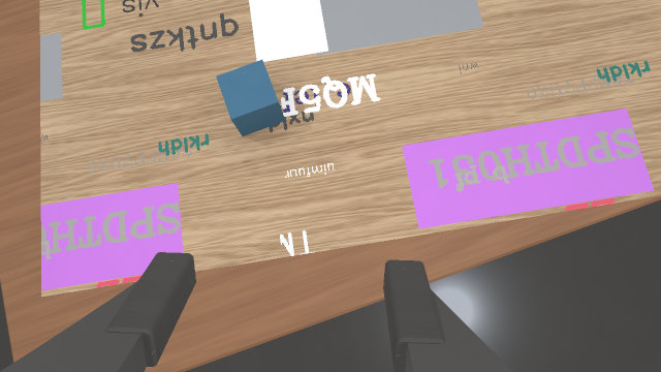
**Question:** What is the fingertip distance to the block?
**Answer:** Roughly 279 mm.

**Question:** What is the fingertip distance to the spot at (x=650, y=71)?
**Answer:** Roughly 416 mm.

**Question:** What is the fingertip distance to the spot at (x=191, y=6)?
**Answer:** Roughly 393 mm.

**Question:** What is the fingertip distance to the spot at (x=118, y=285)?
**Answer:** Roughly 319 mm.

